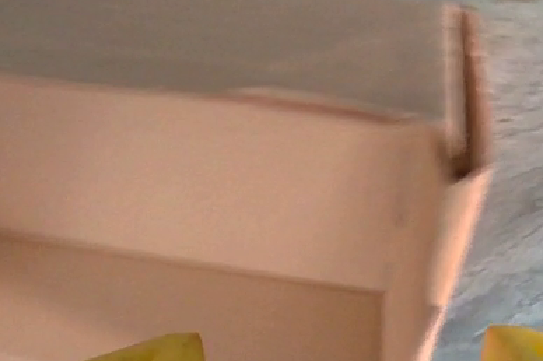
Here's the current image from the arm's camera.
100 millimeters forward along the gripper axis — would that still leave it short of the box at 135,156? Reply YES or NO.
NO
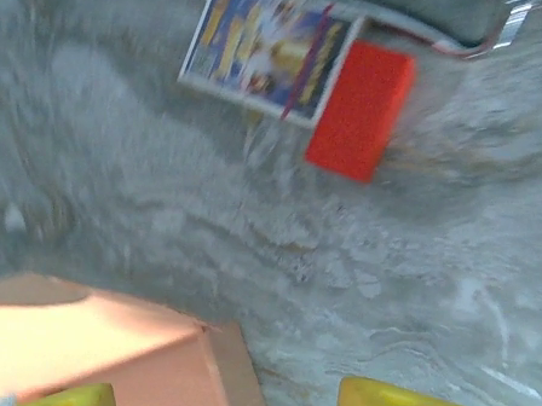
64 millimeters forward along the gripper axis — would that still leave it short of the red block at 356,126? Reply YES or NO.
YES
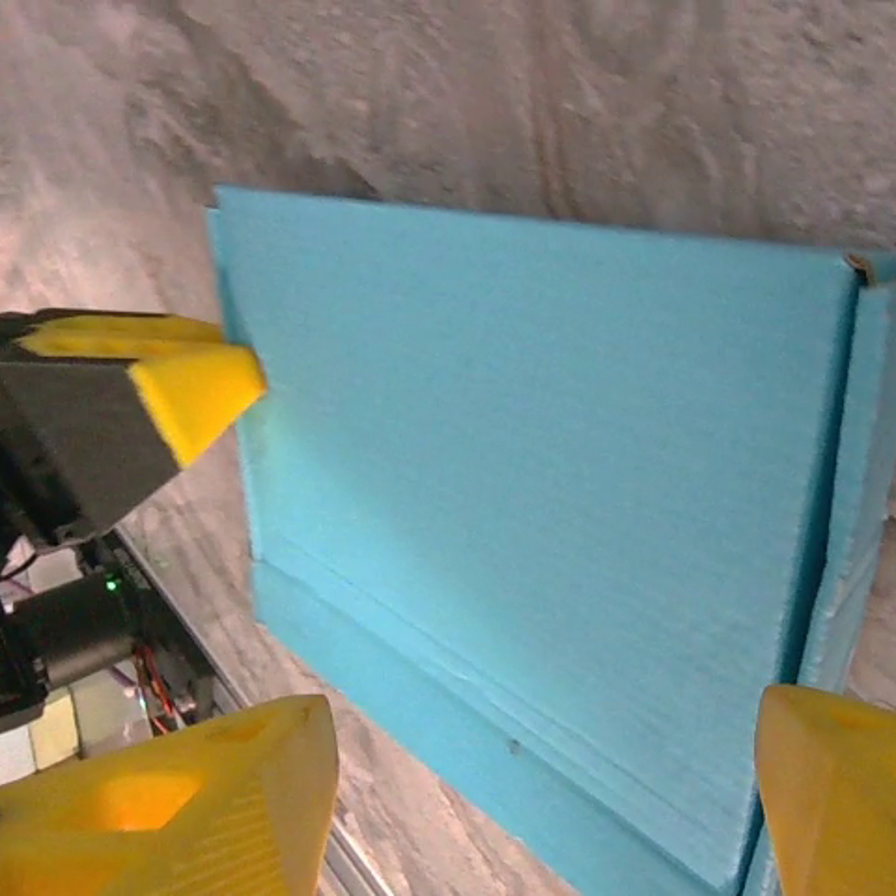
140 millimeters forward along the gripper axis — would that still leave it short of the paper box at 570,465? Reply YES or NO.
NO
